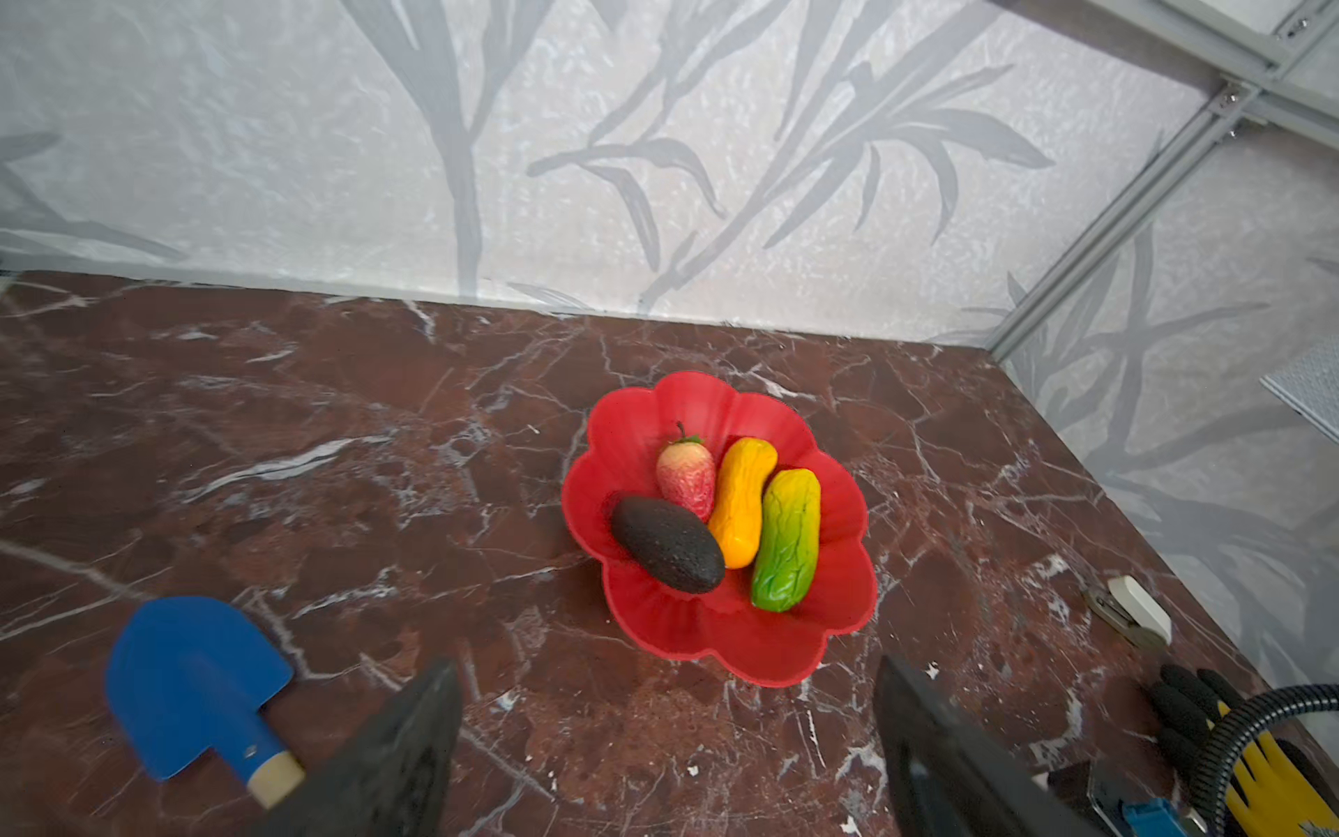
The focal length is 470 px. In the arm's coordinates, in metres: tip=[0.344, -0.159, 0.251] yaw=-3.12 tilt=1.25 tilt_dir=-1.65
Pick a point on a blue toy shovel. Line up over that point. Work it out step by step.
Blue toy shovel: at (197, 669)
Where the gripper would land: (541, 826)
Gap right in the image ≈ -0.197 m
Gap up in the image ≈ 0.060 m
Image right, in the arm's axes = (cos(yaw), sin(yaw)) = (cos(-3.12), sin(-3.12)) = (-1.000, -0.022)
Image up, in the arm's axes = (-sin(yaw), cos(yaw)) = (0.022, -1.000)
Move = gap right × image right + gap up × image up = -0.197 × (-1.000, -0.022) + 0.060 × (0.022, -1.000) = (0.198, -0.056) m
Goal = tip + move = (0.344, -0.159) + (0.198, -0.056) = (0.542, -0.215) m
Distance to move = √(0.198² + (-0.056)²) = 0.206 m
Already lined up (within 0.02 m)? 0.206 ≥ 0.02, so no
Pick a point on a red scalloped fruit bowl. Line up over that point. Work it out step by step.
Red scalloped fruit bowl: at (769, 646)
Where the gripper would land: (541, 826)
Gap right in the image ≈ 0.139 m
Gap up in the image ≈ 0.090 m
Image right, in the arm's axes = (cos(yaw), sin(yaw)) = (cos(-3.12), sin(-3.12)) = (-1.000, -0.022)
Image up, in the arm's axes = (-sin(yaw), cos(yaw)) = (0.022, -1.000)
Move = gap right × image right + gap up × image up = 0.139 × (-1.000, -0.022) + 0.090 × (0.022, -1.000) = (-0.137, -0.093) m
Goal = tip + move = (0.344, -0.159) + (-0.137, -0.093) = (0.207, -0.252) m
Distance to move = √((-0.137)² + (-0.093)²) = 0.166 m
Already lined up (within 0.02 m)? 0.166 ≥ 0.02, so no
